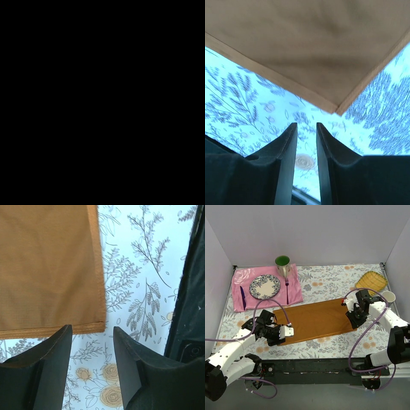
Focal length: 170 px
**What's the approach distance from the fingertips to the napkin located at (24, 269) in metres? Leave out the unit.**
0.071

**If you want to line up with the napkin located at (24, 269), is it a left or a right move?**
left

